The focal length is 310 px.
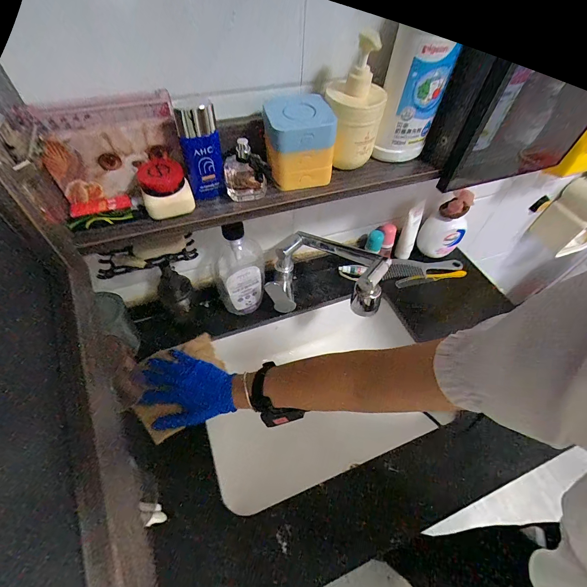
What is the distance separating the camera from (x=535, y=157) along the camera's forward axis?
53.4 cm

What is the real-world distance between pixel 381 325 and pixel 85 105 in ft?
2.26

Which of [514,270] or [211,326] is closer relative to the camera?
[211,326]

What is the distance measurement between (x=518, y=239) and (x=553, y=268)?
324mm

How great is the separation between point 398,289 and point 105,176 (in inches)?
23.62

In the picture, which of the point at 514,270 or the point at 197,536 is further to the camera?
the point at 514,270

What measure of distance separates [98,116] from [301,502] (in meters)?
0.57

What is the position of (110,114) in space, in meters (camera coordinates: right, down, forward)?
(-0.193, -0.190, 0.330)

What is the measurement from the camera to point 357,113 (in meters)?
0.38

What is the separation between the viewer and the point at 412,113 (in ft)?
1.35

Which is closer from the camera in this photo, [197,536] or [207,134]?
[207,134]

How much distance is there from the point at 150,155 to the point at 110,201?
2.98 inches

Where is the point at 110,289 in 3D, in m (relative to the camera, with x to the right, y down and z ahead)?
(-0.337, -0.008, 0.575)

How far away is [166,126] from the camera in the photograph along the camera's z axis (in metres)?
0.35

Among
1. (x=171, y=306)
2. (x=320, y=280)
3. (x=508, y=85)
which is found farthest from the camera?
(x=320, y=280)

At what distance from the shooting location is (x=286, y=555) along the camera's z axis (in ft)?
1.43

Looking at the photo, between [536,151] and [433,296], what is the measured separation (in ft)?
1.07

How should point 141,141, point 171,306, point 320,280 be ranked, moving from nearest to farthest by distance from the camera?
1. point 141,141
2. point 171,306
3. point 320,280

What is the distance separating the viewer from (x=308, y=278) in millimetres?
702

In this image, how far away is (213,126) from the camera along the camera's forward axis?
13.72 inches

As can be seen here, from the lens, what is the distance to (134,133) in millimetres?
344

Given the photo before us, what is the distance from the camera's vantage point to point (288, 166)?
0.40 meters

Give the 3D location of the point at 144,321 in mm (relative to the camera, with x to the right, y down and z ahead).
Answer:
(-290, 54, 604)
